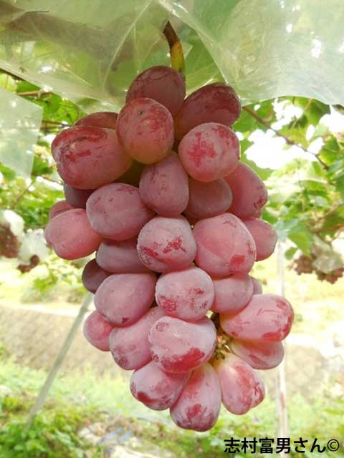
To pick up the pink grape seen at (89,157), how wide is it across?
3.1 centimetres
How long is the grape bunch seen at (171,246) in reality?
18.4 centimetres
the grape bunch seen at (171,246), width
10.9 centimetres
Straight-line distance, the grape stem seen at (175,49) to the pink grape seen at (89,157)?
8.2 centimetres
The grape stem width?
0.7 centimetres
